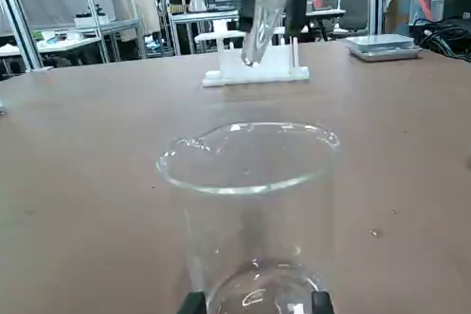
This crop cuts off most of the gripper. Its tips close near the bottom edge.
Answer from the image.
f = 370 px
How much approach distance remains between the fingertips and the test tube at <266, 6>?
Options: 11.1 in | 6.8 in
6.8 in
